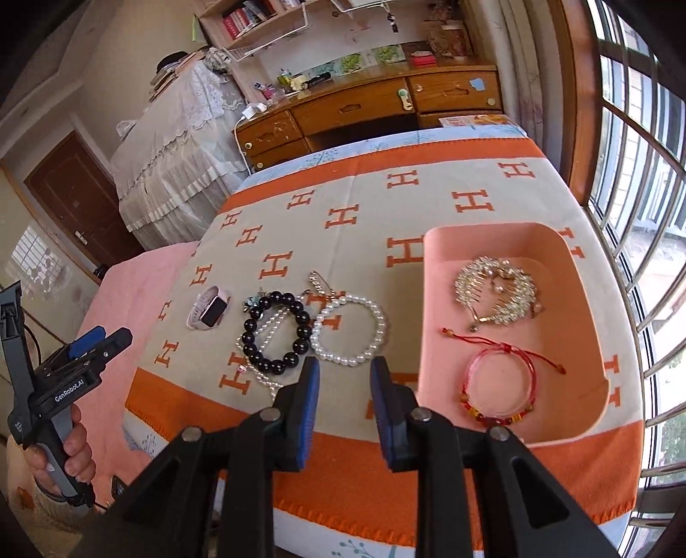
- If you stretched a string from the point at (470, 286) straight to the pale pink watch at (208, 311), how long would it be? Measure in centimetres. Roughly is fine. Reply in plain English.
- I get 30 cm.
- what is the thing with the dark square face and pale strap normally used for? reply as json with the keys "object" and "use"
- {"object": "watch", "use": "telling the time"}
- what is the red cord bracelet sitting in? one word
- tray
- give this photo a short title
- sorting jewelry on a table
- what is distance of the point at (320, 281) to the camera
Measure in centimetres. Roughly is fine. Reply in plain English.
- Around 29 cm.
